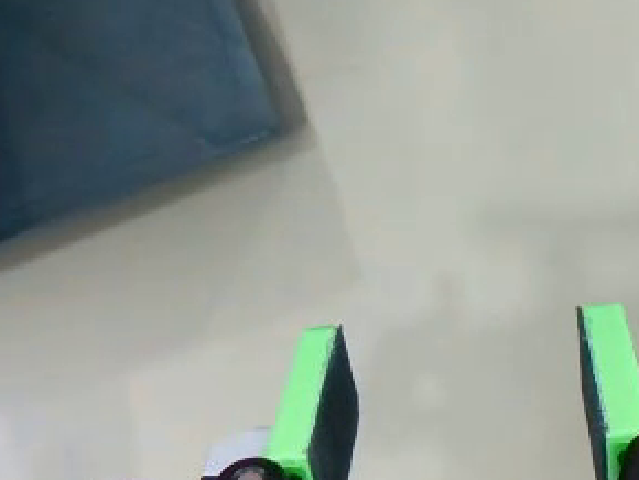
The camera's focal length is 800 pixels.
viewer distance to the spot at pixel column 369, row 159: 368 millimeters.
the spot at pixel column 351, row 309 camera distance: 364 millimeters.
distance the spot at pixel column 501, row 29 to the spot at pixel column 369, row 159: 87 millimeters.
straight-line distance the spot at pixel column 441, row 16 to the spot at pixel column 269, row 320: 164 millimeters.
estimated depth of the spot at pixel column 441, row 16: 365 millimeters.
